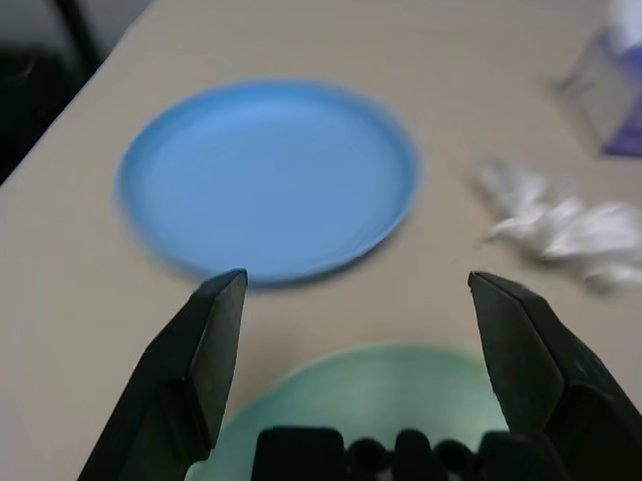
the spot at pixel (304, 92) distance from viewpoint (inches) = 12
direct distance the spot at pixel (12, 80)–the spot at pixel (304, 92) (inches) = 69
the spot at pixel (568, 280) distance from viewpoint (inches) = 9
measured distance the spot at pixel (419, 40) to the spot at pixel (103, 196) (inches) = 14
the spot at pixel (103, 196) camera distance (inches) = 10
the spot at pixel (575, 217) depth value (inches) = 9
depth at the spot at pixel (12, 80) (inches) = 59
